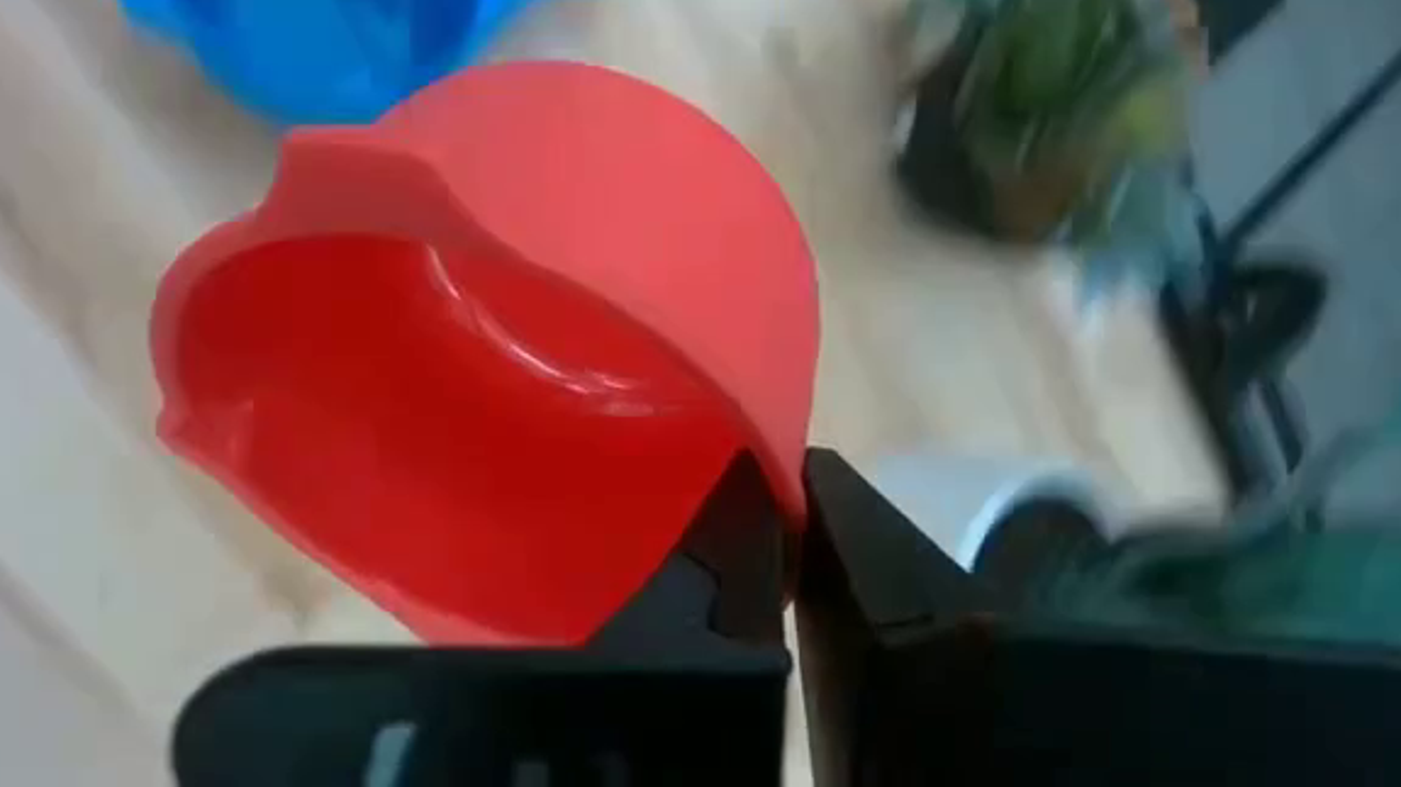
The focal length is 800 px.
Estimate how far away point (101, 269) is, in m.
0.212
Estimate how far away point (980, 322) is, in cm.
36.4
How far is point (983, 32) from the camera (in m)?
0.254
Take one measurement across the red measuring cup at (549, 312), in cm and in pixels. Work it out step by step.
True size ≈ 8.8 cm
Edges: (342, 576), (705, 114)
Size in pixels = √((705 − 342)² + (576 − 114)²) = 588 px
